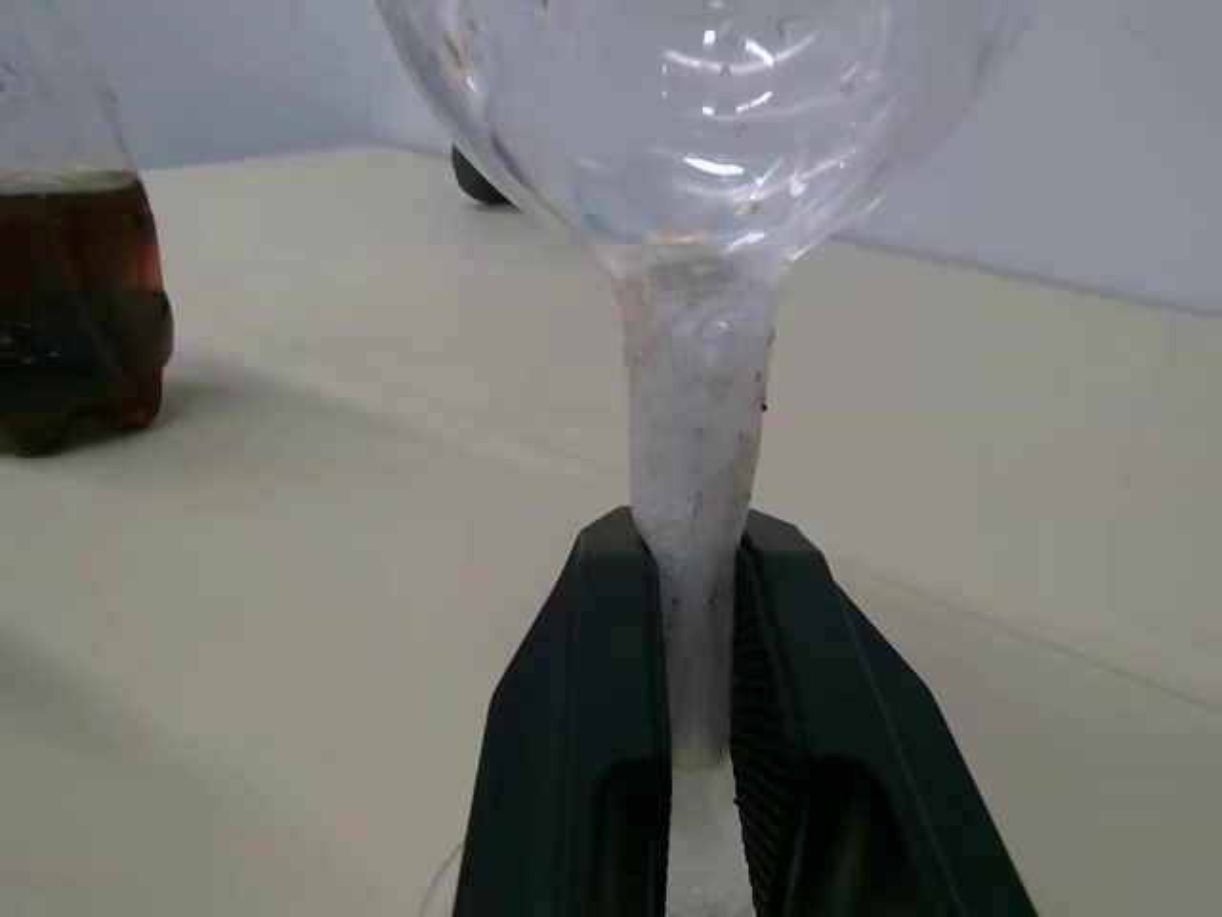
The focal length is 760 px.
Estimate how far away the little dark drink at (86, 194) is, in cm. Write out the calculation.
Actual size ≈ 10.9 cm
Edges: (86, 56), (86, 430)
Size in pixels = 430 − 56 = 374 px
Depth = focal length × actual size ÷ size in pixels = 760 × 10.9 ÷ 374 = 22.1 cm
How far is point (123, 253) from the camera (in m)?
0.220
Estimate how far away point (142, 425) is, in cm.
24.7
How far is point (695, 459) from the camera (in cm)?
7.6
